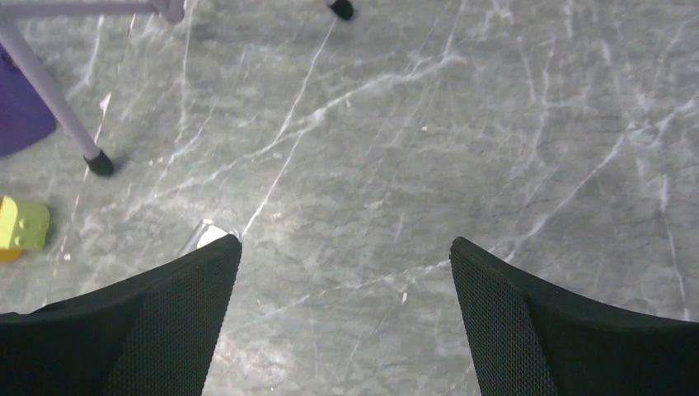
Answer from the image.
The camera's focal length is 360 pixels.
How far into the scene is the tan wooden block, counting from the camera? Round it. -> I don't see a tan wooden block.
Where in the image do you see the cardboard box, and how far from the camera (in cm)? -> There isn't a cardboard box in this view.
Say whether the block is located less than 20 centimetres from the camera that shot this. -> No.
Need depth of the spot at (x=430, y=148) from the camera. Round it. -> 33 centimetres.
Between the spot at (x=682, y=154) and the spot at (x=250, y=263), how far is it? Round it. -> 39 centimetres.
